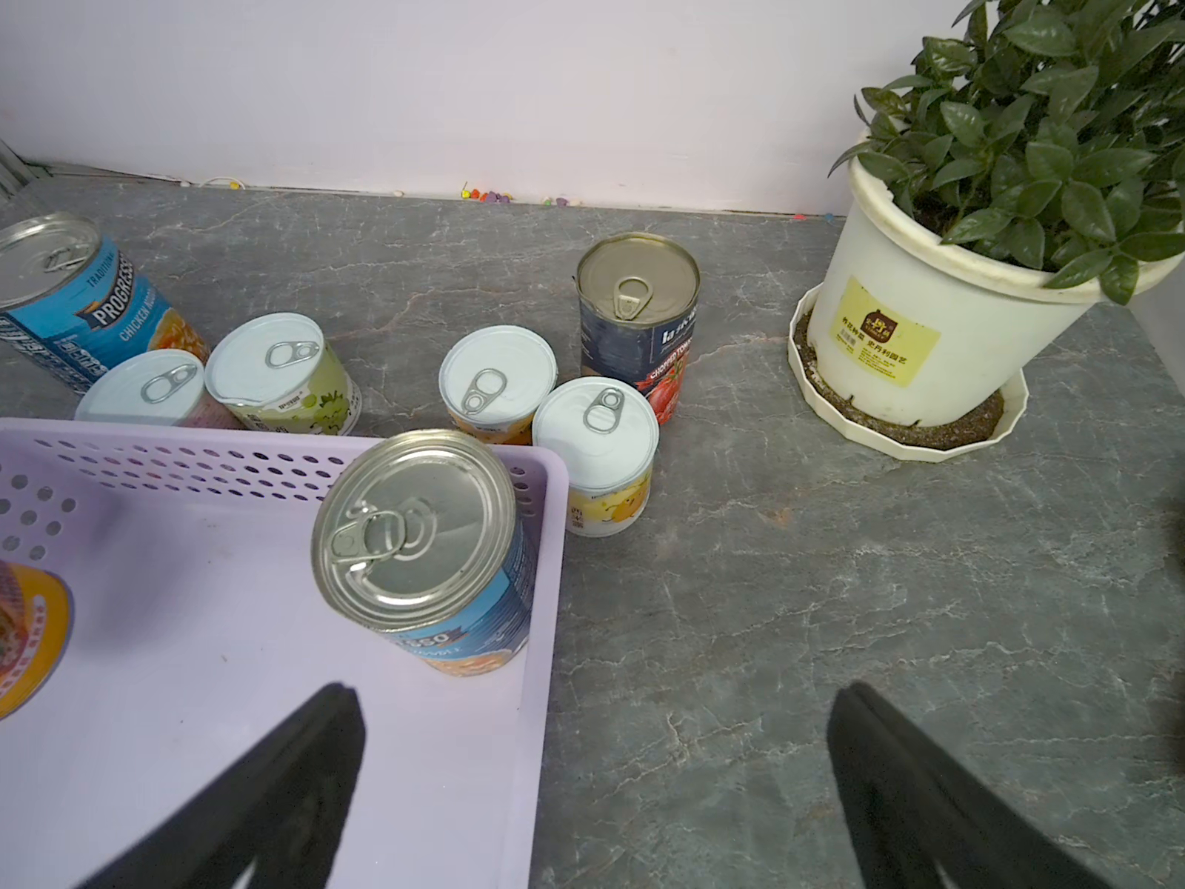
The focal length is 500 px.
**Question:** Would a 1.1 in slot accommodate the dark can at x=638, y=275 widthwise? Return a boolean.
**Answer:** False

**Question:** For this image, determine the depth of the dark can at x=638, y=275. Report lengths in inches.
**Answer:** 11.7 in.

